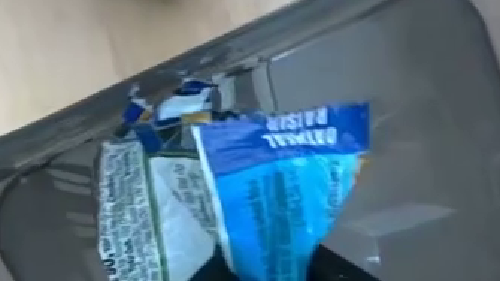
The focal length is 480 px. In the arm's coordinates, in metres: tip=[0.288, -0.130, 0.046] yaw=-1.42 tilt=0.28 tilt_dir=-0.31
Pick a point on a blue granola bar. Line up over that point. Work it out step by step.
Blue granola bar: at (278, 230)
Going straight down, the gripper lands at: (272, 261)
Gap right in the picture ~ -0.005 m
Gap up in the picture ~ 0.012 m
Picture right, in the arm's axes = (cos(yaw), sin(yaw)) = (cos(-1.42), sin(-1.42)) = (0.150, -0.989)
Picture up, in the arm's axes = (-sin(yaw), cos(yaw)) = (0.989, 0.150)
Move = gap right * picture right + gap up * picture up = -0.005 * (0.150, -0.989) + 0.012 * (0.989, 0.150) = (0.011, 0.007) m
New position = tip + move = (0.288, -0.130) + (0.011, 0.007) = (0.299, -0.123) m
Length of the move = sqrt(0.011**2 + 0.007**2) = 0.013 m
Lined up before the move (within 0.02 m)? 0.013 < 0.02, so yes
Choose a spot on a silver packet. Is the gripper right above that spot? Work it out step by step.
Silver packet: at (138, 236)
Going straight down, the gripper lands at: (272, 261)
Gap right in the picture ~ -0.030 m
Gap up in the picture ~ 0.006 m
Picture right, in the arm's axes = (cos(yaw), sin(yaw)) = (cos(-1.42), sin(-1.42)) = (0.150, -0.989)
Picture up, in the arm's axes = (-sin(yaw), cos(yaw)) = (0.989, 0.150)
Move = gap right * picture right + gap up * picture up = -0.030 * (0.150, -0.989) + 0.006 * (0.989, 0.150) = (0.001, 0.031) m
New position = tip + move = (0.288, -0.130) + (0.001, 0.031) = (0.289, -0.099) m
Length of the move = sqrt(0.001**2 + 0.031**2) = 0.031 m
Lined up (within 0.02 m)? 0.031 >= 0.02, so no
